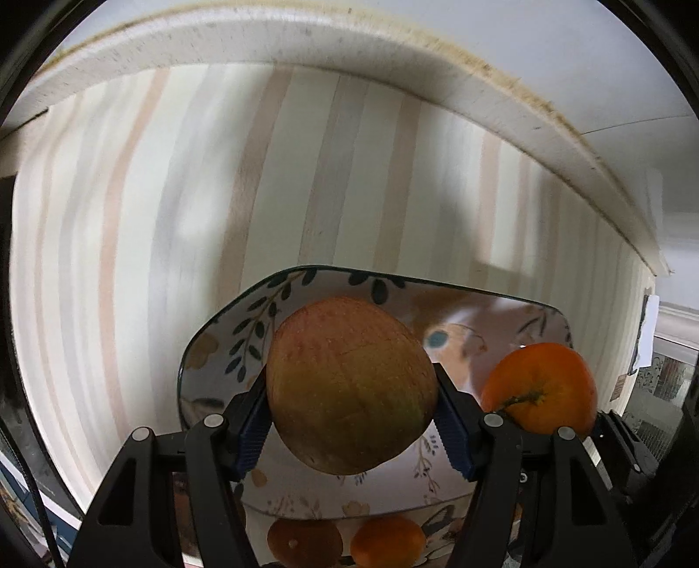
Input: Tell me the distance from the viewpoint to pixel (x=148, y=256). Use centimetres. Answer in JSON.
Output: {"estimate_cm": 8.4}
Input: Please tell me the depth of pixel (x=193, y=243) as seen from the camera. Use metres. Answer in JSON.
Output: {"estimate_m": 0.089}
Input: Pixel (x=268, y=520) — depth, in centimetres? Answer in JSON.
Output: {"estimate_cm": 10.8}
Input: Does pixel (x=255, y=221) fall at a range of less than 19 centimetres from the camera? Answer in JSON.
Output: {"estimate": true}
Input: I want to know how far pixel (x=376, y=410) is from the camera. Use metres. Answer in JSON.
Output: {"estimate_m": 0.071}
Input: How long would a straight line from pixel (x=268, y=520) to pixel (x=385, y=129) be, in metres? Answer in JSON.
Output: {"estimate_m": 0.209}
